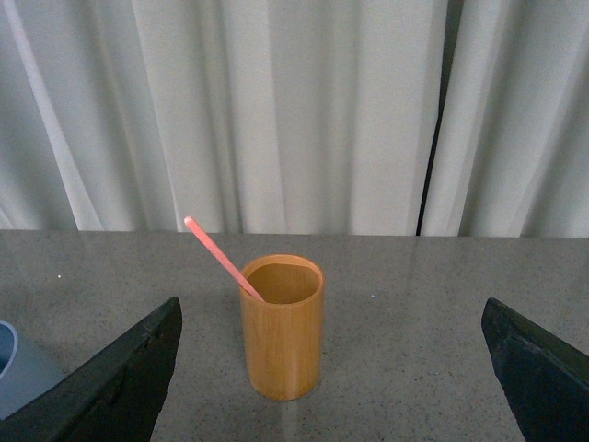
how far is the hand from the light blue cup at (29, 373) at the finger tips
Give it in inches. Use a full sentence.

Distance from the claw tips to the light blue cup at (29, 373) is estimated at 12.9 in.

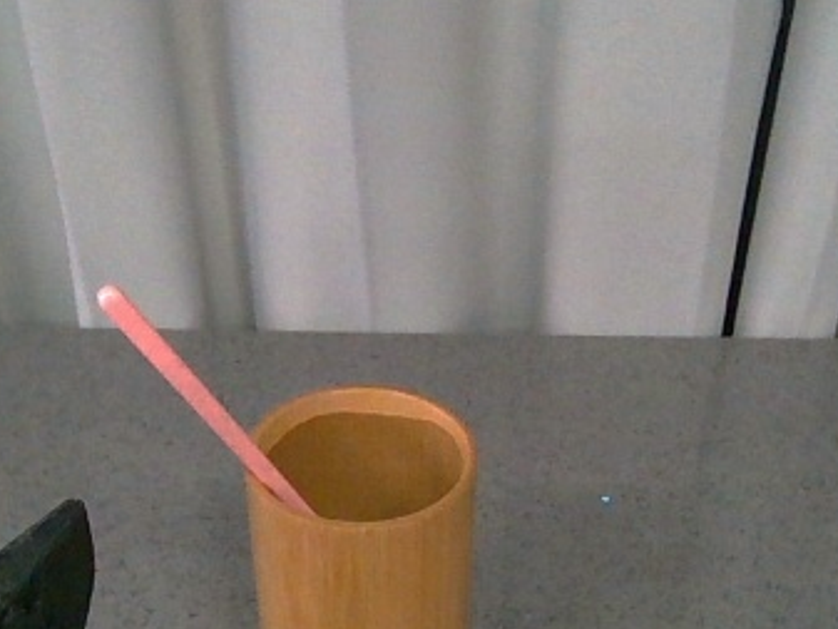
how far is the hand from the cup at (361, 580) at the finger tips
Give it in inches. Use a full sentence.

Distance from the claw tips to the cup at (361, 580) is estimated at 9.0 in.

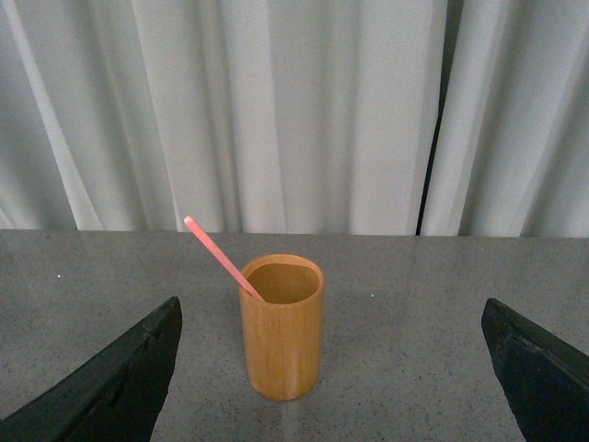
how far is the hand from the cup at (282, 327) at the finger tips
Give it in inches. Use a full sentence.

Distance from the claw tips to the cup at (282, 327) is estimated at 9.0 in.

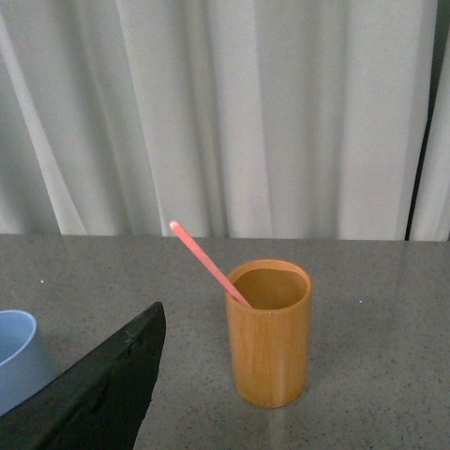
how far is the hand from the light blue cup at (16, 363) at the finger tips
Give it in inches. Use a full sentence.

Distance from the claw tips to the light blue cup at (16, 363) is estimated at 12.5 in.

